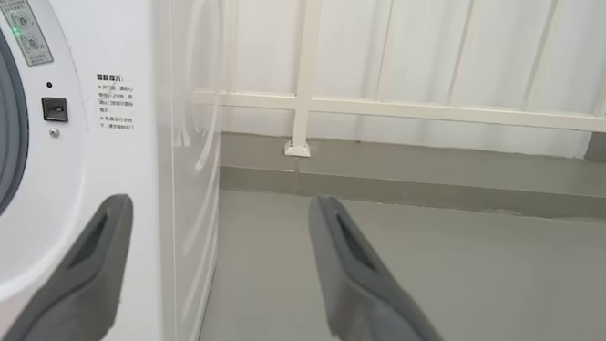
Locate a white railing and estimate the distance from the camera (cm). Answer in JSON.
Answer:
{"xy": [443, 112], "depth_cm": 136.1}

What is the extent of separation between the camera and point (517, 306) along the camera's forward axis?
3.200 ft

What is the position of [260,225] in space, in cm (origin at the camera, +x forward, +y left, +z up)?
(113.0, 11.1, -14.1)

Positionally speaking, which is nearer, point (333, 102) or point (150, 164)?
point (150, 164)

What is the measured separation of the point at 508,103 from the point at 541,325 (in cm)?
71.3

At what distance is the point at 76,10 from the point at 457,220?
114.6 centimetres

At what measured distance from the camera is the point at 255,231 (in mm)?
1102

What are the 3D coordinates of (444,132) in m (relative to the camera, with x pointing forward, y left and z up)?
(1.520, -0.428, 0.117)

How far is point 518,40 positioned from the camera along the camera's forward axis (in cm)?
136.7

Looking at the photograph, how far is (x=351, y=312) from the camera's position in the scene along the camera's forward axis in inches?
3.40

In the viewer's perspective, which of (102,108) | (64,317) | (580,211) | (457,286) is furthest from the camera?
(580,211)

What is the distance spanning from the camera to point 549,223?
1.306 m

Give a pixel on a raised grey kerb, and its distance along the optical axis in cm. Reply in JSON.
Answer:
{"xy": [489, 177], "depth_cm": 136.3}

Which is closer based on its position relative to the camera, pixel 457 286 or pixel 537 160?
pixel 457 286

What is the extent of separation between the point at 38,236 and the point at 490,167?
130.5 centimetres

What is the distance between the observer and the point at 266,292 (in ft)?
2.969

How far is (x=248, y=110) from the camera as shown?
142.5 cm

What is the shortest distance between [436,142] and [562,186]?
34.9cm

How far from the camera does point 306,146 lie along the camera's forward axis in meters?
1.363
